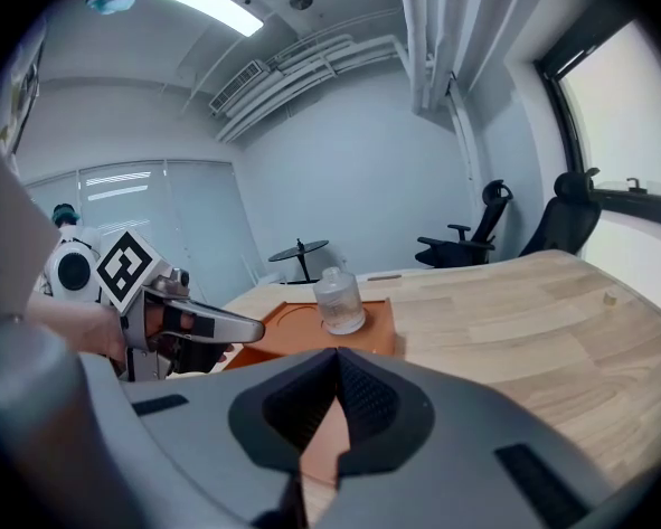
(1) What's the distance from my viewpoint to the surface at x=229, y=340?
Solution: 14.3 cm.
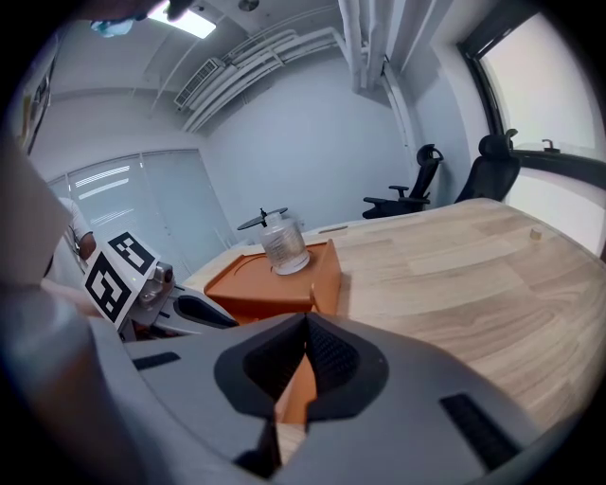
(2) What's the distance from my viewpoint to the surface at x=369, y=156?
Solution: 158.9 cm.
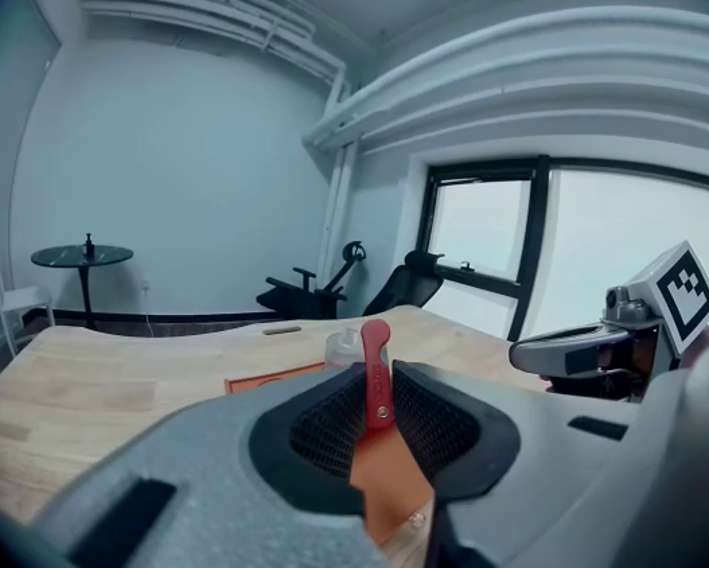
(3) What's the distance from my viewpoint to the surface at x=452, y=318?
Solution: 145.6 cm.
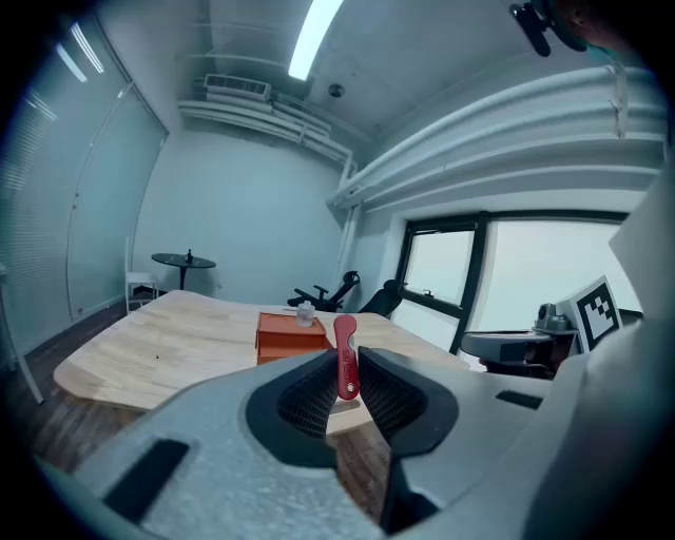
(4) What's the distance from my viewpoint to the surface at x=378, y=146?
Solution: 216.2 cm.
